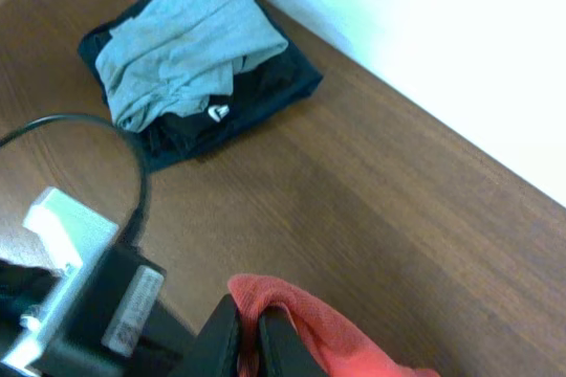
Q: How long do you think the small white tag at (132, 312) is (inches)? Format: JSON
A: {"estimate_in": 1.2}
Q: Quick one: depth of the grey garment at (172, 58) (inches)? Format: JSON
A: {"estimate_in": 16.0}
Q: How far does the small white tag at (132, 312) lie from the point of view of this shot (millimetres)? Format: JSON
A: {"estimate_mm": 114}
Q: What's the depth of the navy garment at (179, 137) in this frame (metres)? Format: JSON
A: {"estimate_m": 0.427}
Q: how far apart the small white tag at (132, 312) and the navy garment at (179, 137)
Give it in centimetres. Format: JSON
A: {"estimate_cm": 33.3}
